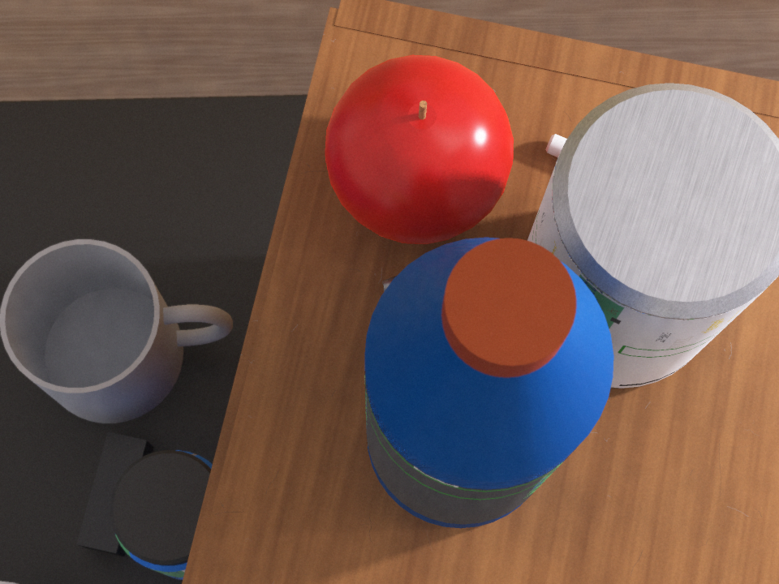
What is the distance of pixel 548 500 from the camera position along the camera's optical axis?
47.5cm

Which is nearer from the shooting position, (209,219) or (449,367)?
(449,367)

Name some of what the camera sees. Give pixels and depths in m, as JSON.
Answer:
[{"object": "bottle", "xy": [481, 378], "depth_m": 0.318}, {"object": "can", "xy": [665, 220], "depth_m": 0.387}]

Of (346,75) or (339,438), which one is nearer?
(339,438)

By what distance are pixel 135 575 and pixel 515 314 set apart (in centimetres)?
56.1

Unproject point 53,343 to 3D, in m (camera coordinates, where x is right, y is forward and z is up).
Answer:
(-0.212, 0.838, -0.033)

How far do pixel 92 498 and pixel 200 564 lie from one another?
1.120 feet

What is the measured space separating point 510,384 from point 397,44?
9.33 inches

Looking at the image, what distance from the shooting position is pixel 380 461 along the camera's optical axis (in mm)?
424

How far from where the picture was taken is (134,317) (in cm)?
84.3

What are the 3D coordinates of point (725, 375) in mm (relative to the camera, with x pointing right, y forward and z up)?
(123, 488, -31)

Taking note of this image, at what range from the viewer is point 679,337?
406 mm

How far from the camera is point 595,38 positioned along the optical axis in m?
1.059

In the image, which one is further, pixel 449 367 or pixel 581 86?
pixel 581 86

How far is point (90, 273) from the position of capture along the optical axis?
31.98 inches

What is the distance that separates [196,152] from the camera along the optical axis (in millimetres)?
877

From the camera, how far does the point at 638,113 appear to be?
1.299 ft

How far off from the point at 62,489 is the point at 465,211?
0.451m
